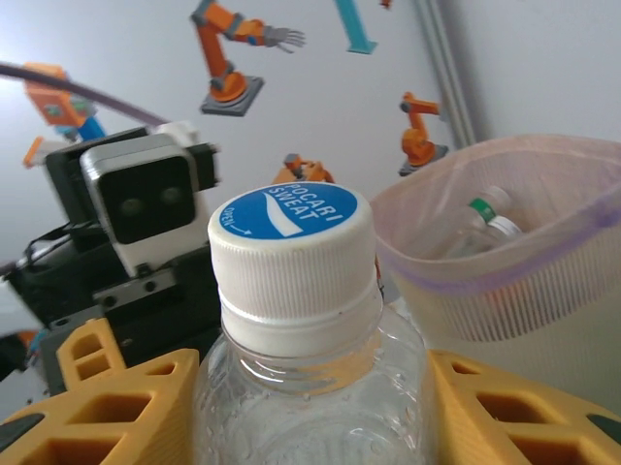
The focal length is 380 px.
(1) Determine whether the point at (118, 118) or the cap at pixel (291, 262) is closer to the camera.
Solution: The cap at pixel (291, 262).
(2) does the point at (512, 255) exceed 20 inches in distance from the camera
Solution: No.
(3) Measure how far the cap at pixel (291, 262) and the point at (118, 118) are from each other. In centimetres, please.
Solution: About 69 centimetres.
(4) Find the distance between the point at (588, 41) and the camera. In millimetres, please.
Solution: About 545 millimetres.
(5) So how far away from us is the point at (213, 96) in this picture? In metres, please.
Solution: About 0.68 metres.
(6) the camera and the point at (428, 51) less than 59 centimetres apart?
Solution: No.
